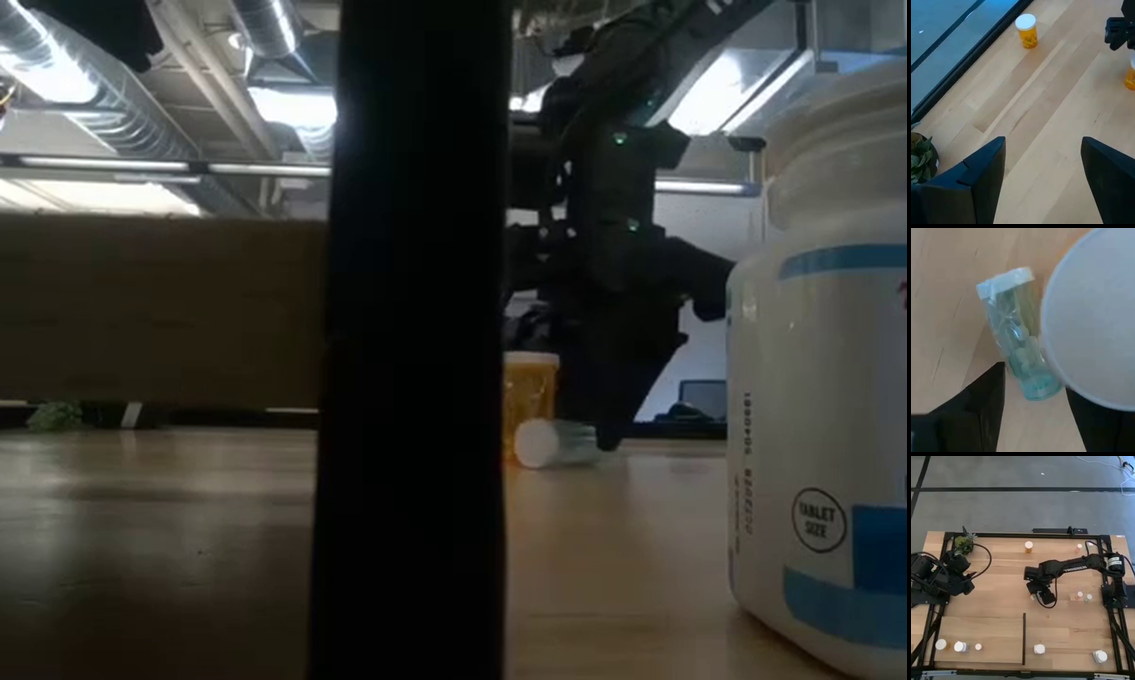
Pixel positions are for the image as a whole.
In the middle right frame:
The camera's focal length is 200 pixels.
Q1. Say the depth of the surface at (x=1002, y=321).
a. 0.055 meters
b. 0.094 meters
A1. b. 0.094 meters

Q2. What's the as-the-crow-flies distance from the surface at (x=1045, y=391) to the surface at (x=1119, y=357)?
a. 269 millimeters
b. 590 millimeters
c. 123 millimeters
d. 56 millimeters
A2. d. 56 millimeters

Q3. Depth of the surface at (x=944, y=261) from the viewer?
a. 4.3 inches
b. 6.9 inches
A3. a. 4.3 inches

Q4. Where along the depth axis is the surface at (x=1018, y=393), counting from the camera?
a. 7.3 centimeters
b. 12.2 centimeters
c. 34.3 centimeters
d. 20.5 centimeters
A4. b. 12.2 centimeters

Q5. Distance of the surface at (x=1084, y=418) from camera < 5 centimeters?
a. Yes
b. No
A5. b. No

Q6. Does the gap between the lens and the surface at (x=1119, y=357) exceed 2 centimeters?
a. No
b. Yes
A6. b. Yes

